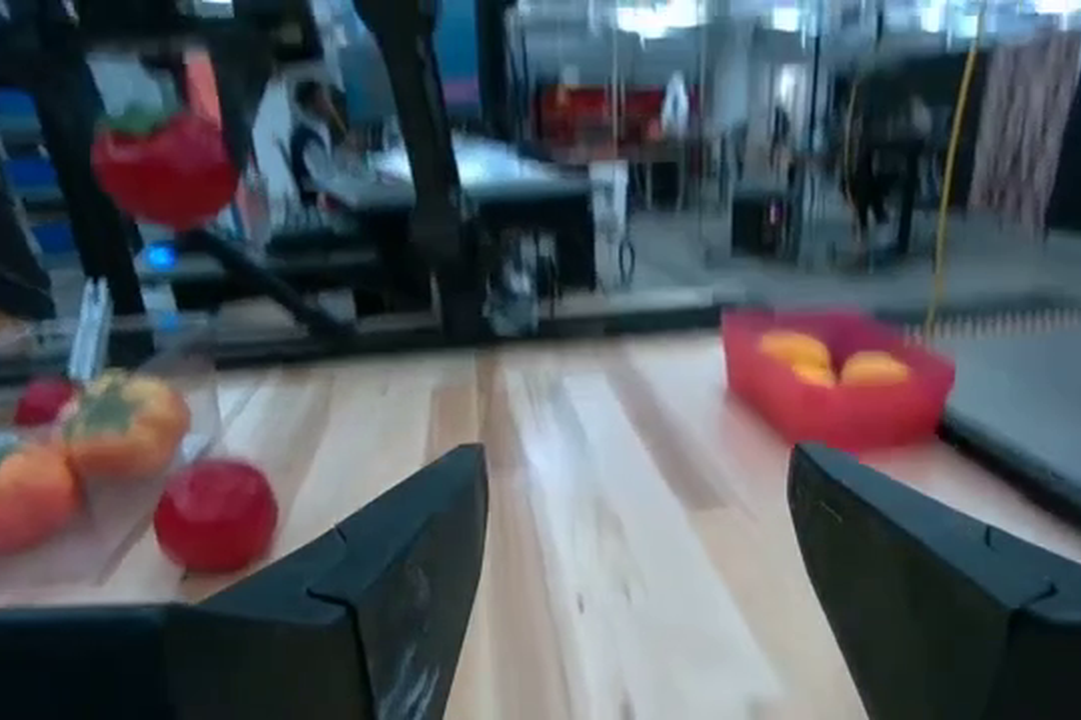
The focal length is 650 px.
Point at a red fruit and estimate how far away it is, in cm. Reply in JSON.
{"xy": [217, 509], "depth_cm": 36.8}
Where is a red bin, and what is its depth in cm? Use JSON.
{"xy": [857, 419], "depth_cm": 48.0}
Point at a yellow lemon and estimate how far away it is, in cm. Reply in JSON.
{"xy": [875, 371], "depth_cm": 51.7}
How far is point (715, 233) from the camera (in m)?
5.02
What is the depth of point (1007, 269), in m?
4.64
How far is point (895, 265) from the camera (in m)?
4.68
